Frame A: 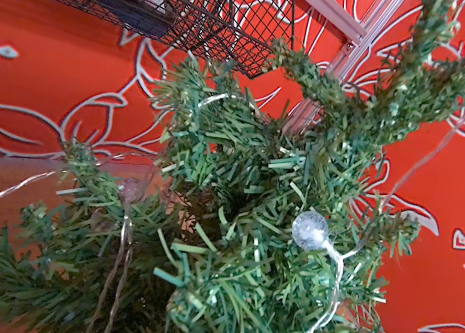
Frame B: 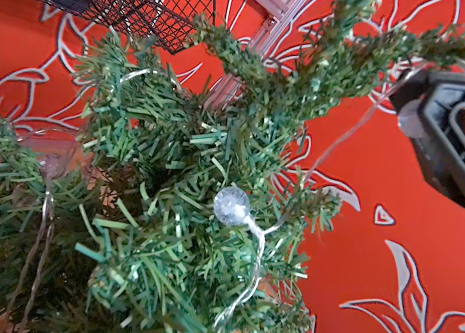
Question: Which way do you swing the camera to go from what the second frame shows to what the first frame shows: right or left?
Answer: Left

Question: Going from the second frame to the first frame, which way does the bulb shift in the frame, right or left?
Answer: Right

